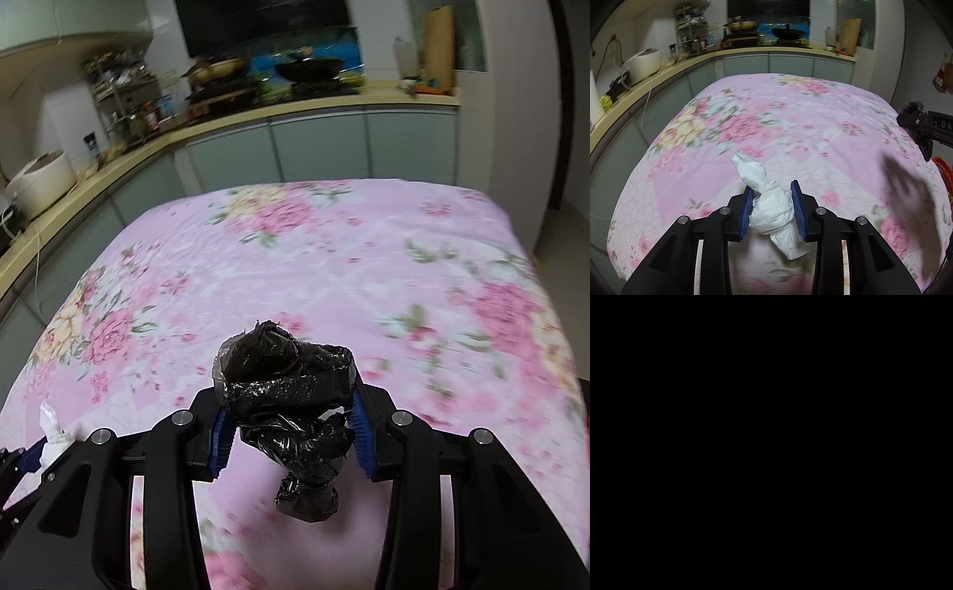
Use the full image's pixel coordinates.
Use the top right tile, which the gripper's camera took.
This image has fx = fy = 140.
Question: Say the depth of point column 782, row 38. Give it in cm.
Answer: About 96.1 centimeters.

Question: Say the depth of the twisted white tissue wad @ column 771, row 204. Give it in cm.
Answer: About 8.9 centimeters.

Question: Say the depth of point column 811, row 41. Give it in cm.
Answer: About 117.3 centimeters.

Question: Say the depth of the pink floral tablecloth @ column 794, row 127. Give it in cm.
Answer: About 23.6 centimeters.

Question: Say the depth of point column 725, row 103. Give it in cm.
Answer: About 29.8 centimeters.

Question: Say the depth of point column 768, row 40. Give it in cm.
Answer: About 119.7 centimeters.

